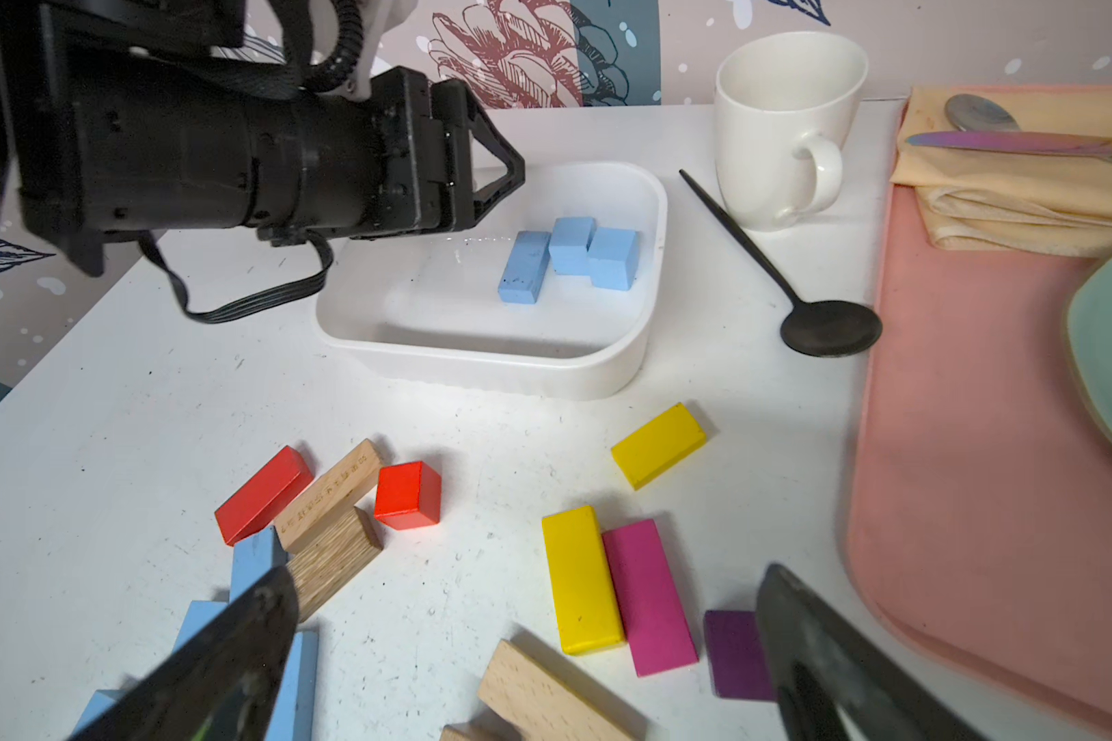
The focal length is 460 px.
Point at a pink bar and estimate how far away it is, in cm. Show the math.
Location: (648, 595)
Edge pixels: (618, 606), (677, 589)
Apparent size = sqrt((677 - 618)**2 + (606 - 589)**2) = 61 px
Real size ~ 2.9 cm
Distance from the camera = focal length * real size / apparent size = 460 * 2.9 / 61 = 21.9 cm
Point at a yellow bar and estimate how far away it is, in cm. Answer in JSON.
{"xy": [581, 578], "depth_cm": 22.4}
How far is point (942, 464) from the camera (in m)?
0.232
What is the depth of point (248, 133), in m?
0.167
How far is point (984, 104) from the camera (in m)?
0.334
